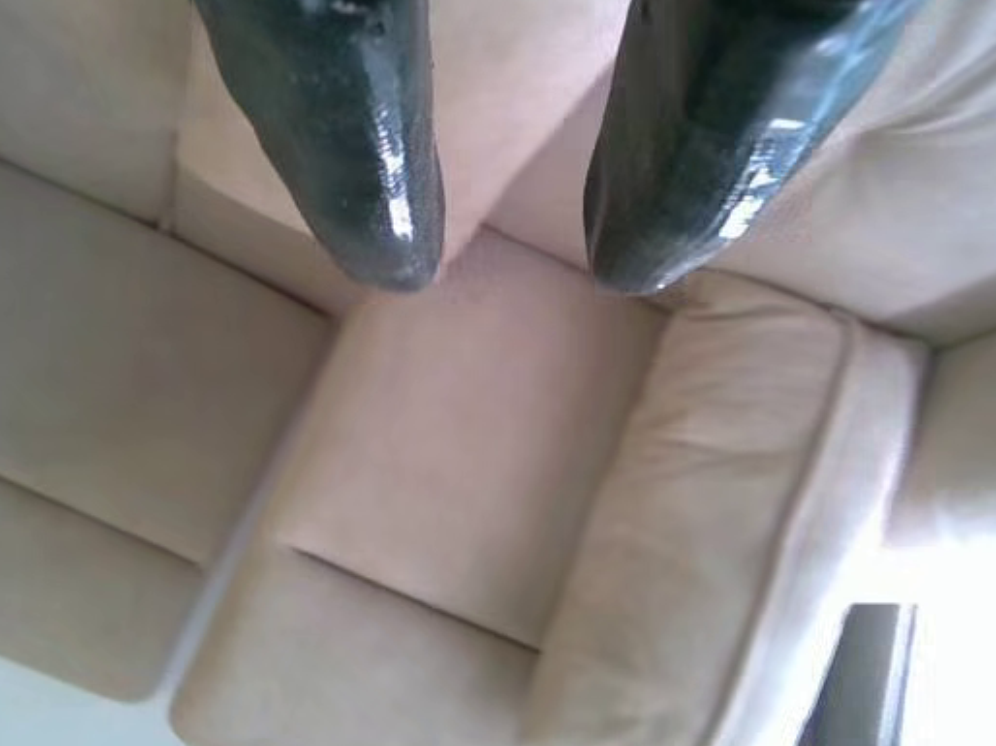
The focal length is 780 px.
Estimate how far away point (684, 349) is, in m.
0.809
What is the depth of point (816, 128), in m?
0.063
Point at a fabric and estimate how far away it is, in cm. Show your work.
Pixel: (747, 489)
Edges: (597, 499), (847, 594)
Size in pixels = √((847 - 597)² + (594 - 499)²) = 267 px
True size ≈ 26.8 cm
Depth = focal length × true size / size in pixels = 780 × 26.8 / 267 = 78.3 cm
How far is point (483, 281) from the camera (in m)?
0.851
